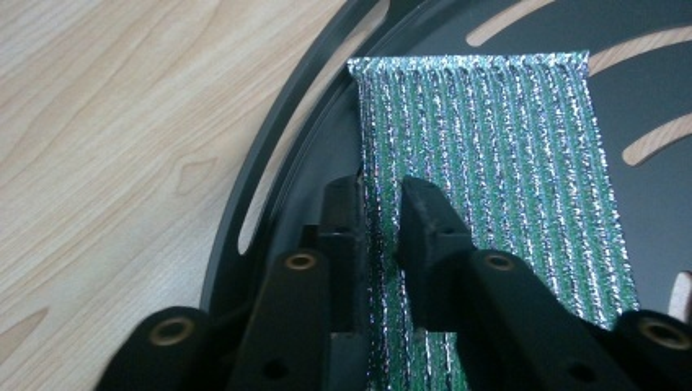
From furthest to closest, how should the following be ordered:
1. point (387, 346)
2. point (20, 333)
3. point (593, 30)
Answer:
point (593, 30), point (20, 333), point (387, 346)

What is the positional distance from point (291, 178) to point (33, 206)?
108 millimetres

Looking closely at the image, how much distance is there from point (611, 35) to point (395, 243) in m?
0.141

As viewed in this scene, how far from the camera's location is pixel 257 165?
0.355ft

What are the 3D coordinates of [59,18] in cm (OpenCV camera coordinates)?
(-13.9, -8.6, 17.1)

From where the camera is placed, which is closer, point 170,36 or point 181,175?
point 181,175

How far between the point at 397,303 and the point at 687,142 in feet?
0.453

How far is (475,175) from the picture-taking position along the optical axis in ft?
0.405

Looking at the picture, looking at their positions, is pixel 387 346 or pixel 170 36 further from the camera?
pixel 170 36

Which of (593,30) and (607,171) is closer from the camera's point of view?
(607,171)

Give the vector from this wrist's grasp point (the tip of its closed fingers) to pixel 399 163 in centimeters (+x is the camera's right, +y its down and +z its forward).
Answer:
(0.9, -1.8, 1.4)

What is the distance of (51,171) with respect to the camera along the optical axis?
0.148 meters

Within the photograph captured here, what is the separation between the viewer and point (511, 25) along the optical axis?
160mm

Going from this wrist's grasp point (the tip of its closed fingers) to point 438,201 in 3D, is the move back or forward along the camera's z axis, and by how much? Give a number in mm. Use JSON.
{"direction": "back", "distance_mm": 23}

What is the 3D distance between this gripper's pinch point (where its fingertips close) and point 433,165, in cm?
3.0

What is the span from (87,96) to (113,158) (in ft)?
0.116

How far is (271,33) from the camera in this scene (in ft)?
0.539

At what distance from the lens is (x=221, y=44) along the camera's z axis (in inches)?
6.43

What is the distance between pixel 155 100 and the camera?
0.156 meters

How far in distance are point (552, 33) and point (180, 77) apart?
0.169 metres

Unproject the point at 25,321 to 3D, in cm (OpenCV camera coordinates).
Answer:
(-11.9, 4.8, 13.1)

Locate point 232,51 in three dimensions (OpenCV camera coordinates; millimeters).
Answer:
(-51, -66, 162)

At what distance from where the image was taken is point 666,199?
0.441 ft

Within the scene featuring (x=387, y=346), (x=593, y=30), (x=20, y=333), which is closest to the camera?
(x=387, y=346)

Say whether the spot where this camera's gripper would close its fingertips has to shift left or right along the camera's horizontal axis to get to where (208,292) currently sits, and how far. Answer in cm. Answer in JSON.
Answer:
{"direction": "left", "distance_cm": 4.4}

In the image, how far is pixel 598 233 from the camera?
112 millimetres
